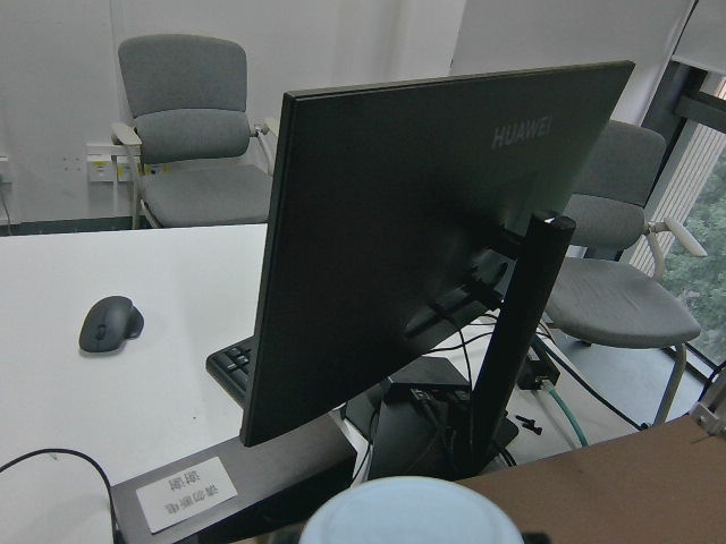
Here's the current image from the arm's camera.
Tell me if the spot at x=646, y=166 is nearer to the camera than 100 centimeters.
No
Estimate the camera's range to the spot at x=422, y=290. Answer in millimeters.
505
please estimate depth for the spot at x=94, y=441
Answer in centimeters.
60
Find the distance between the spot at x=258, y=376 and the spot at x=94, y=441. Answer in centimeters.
31
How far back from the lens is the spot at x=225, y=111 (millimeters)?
1982
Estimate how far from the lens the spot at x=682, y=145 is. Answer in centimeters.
219
